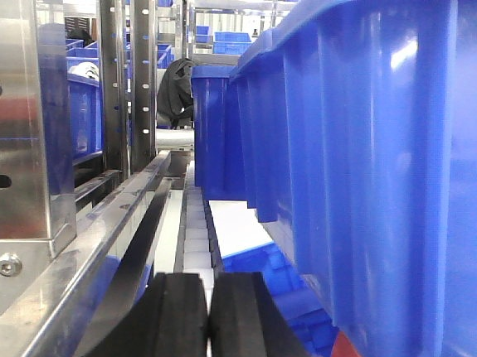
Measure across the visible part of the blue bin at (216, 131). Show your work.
Real size ~ 17.4 cm
Edge pixels: (214, 66), (220, 199)
Apparent size = sqrt((220 - 214)**2 + (199 - 66)**2) = 133 px
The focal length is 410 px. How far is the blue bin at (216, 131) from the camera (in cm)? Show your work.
Distance from the camera = focal length * real size / apparent size = 410 * 17.4 / 133 = 53.6 cm
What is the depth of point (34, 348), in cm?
19.7
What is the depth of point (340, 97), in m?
0.18
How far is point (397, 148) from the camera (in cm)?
15.9
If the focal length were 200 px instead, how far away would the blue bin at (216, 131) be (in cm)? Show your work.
Distance from the camera = focal length * real size / apparent size = 200 * 17.4 / 133 = 26.2 cm
